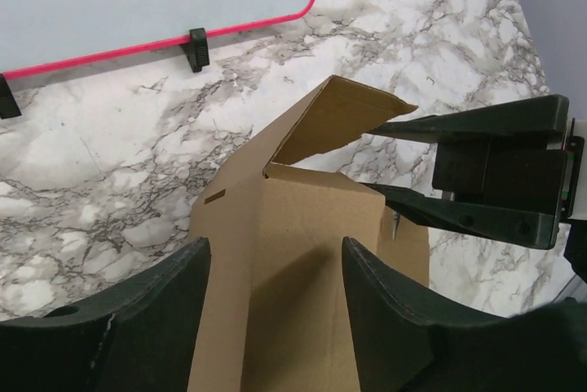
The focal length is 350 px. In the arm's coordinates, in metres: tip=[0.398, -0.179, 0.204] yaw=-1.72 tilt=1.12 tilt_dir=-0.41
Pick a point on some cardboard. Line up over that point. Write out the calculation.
Cardboard: at (277, 211)
Spot straight below the gripper: (274, 244)
Error right in the picture ≈ 0.000 m
Error up in the picture ≈ 0.013 m
Picture right, in the arm's axes = (cos(yaw), sin(yaw)) = (cos(-1.72), sin(-1.72)) = (-0.149, -0.989)
Picture up, in the arm's axes = (-sin(yaw), cos(yaw)) = (0.989, -0.149)
Move = error right · picture right + error up · picture up = 0.000 · (-0.149, -0.989) + 0.013 · (0.989, -0.149) = (0.013, -0.002) m
Target = tip + move = (0.398, -0.179) + (0.013, -0.002) = (0.411, -0.181) m
Distance to move = √(0.013² + (-0.002)²) = 0.013 m
Lined up before moving (within 0.02 m)? 0.013 < 0.02, so yes
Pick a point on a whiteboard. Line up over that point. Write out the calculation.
Whiteboard: at (6, 36)
Spot straight below the gripper: (274, 244)
Error right in the picture ≈ -0.132 m
Error up in the picture ≈ 0.139 m
Picture right, in the arm's axes = (cos(yaw), sin(yaw)) = (cos(-1.72), sin(-1.72)) = (-0.149, -0.989)
Picture up, in the arm's axes = (-sin(yaw), cos(yaw)) = (0.989, -0.149)
Move = error right · picture right + error up · picture up = -0.132 · (-0.149, -0.989) + 0.139 · (0.989, -0.149) = (0.157, 0.110) m
Target = tip + move = (0.398, -0.179) + (0.157, 0.110) = (0.555, -0.069) m
Distance to move = √(0.157² + 0.110²) = 0.192 m
Lined up before moving (within 0.02 m)? 0.192 ≥ 0.02, so no
